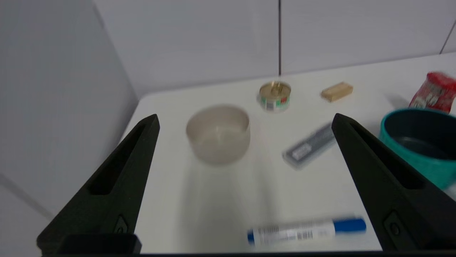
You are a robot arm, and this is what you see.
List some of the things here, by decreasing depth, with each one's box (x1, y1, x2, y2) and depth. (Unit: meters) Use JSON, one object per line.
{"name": "wooden block", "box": [321, 82, 353, 102], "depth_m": 0.486}
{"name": "small tin can", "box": [259, 81, 291, 112], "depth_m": 0.476}
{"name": "beige bowl", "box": [186, 105, 250, 164], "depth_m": 0.446}
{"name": "teal bowl", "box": [379, 109, 456, 190], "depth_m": 0.360}
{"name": "red snack bag", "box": [409, 72, 456, 113], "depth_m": 0.347}
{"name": "blue and white marker", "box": [247, 218, 366, 245], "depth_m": 0.286}

